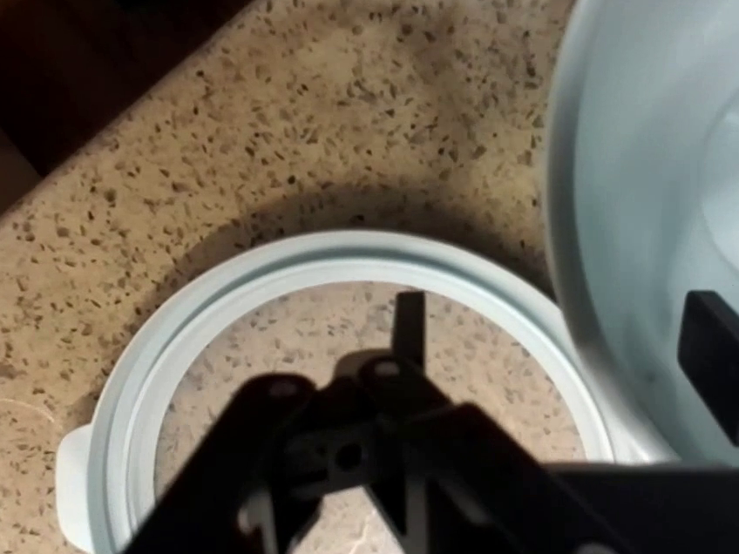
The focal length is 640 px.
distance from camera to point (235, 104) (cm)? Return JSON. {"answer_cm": 21.9}
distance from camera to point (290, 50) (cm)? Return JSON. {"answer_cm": 21.3}
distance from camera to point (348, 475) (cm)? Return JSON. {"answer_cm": 11.9}
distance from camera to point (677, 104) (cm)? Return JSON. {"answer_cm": 18.0}
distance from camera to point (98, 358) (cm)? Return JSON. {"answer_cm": 24.0}
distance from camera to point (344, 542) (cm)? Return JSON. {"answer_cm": 23.0}
